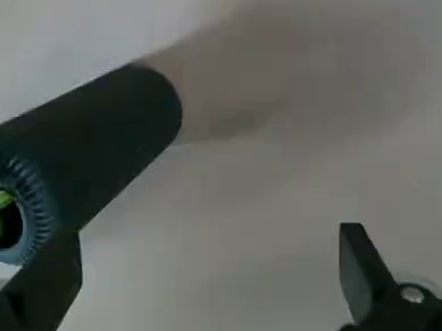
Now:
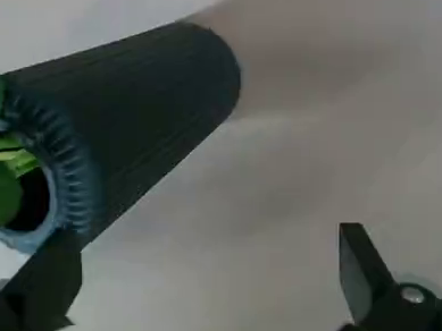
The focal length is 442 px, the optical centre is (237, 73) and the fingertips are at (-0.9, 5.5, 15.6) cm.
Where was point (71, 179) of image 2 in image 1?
[37, 211]
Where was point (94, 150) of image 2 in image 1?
[55, 188]
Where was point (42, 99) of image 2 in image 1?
[16, 152]
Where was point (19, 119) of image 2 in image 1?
out of view
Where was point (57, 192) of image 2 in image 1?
[27, 220]
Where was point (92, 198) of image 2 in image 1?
[53, 224]
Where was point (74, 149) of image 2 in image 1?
[39, 190]
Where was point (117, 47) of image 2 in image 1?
[75, 96]
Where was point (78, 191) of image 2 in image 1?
[43, 219]
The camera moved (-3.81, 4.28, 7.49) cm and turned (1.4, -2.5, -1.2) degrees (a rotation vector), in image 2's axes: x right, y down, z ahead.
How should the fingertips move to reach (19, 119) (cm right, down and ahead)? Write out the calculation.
Match in image 1: out of view, so can't triangulate
Depth ≈ 17.5 cm
Right of the camera = (x − centre x) × depth ÷ focal length = (19 − 237) × 17.5 ÷ 442 = -8.6 cm
Down from the camera = (y − centre y) × depth ÷ focal length = (119 − 73) × 17.5 ÷ 442 = 1.8 cm
From the fingertips = (right, down, depth) − fingertips = (-8.6, 1.8, 17.5) − (-0.9, 5.5, 15.6) = (-7.7, -3.7, 1.9) cm
Between the fingers? no
